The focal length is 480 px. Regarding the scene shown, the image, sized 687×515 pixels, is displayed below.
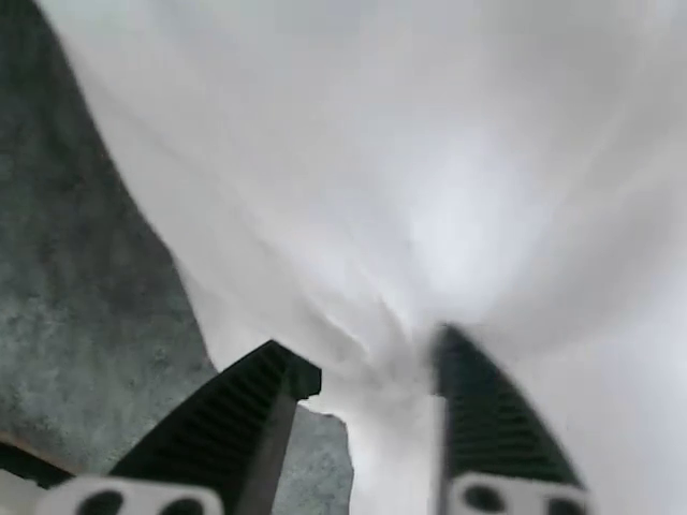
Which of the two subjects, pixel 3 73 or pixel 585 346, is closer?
pixel 3 73

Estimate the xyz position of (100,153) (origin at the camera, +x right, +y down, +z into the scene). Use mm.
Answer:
(-63, -26, 121)

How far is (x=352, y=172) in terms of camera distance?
4.61 inches

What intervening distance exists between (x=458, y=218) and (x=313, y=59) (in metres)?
0.050

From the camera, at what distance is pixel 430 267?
12.1 centimetres

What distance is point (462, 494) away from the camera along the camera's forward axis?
75 millimetres

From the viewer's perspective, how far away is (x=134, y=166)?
122 mm

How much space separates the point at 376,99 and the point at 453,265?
44 mm

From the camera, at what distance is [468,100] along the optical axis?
105 millimetres

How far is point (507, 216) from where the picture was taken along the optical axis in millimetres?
118

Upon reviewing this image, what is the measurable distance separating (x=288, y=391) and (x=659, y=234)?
0.095 metres

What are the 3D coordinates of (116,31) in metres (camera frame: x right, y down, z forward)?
(-0.051, -0.049, 0.104)

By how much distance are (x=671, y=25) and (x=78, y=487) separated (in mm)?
131

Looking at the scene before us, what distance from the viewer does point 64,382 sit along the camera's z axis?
0.169m

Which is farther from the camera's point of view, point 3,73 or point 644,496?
point 644,496

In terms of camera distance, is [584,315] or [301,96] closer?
[301,96]

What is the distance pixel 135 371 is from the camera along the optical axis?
162mm

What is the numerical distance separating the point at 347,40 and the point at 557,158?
0.053 metres

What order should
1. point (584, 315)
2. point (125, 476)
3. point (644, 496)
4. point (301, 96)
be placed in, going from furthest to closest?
point (644, 496) → point (584, 315) → point (301, 96) → point (125, 476)

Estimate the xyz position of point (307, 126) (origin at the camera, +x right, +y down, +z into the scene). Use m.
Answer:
(-0.011, -0.031, 0.112)

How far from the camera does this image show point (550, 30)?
0.096m

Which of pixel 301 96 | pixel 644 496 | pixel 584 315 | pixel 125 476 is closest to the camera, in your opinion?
pixel 125 476
